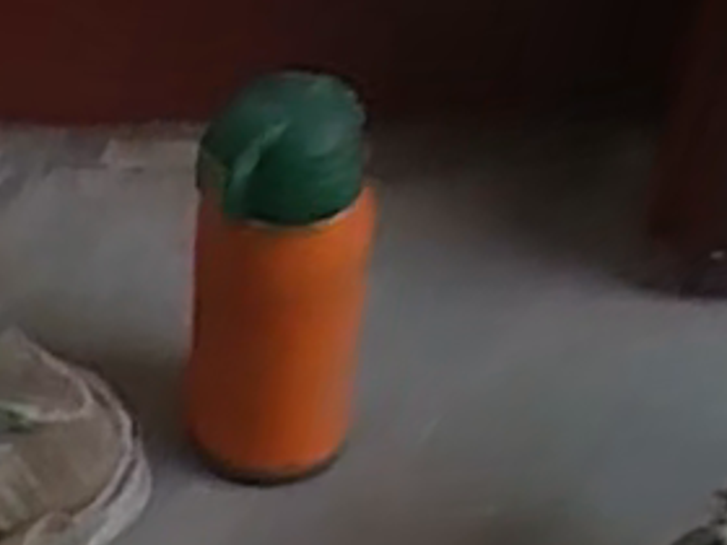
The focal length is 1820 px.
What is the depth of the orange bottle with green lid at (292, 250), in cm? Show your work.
Opposite edges: (292, 70), (271, 481)
Real size ≈ 19.3 cm
Size in the image = sqrt((292 - 271)^2 + (481 - 70)^2) = 412 px
Depth = focal length * real size / size in the image = 1820 * 19.3 / 412 = 85.3 cm
